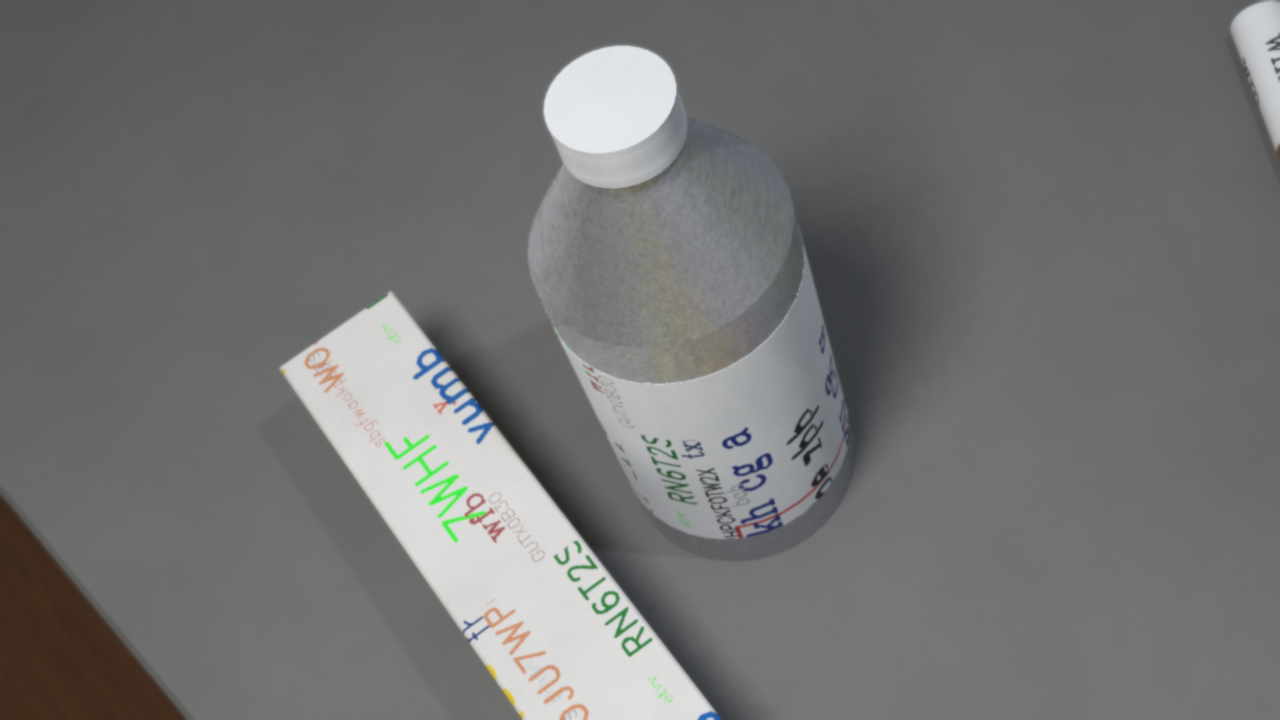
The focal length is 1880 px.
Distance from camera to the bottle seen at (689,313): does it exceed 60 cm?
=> no
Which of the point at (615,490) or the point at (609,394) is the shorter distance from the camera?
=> the point at (609,394)
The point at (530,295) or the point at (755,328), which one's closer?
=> the point at (755,328)
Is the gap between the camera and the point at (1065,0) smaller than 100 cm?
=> yes
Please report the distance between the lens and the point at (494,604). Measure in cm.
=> 49.8 cm
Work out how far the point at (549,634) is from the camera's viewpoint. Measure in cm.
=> 48.9 cm
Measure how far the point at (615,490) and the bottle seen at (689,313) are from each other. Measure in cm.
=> 13.4 cm
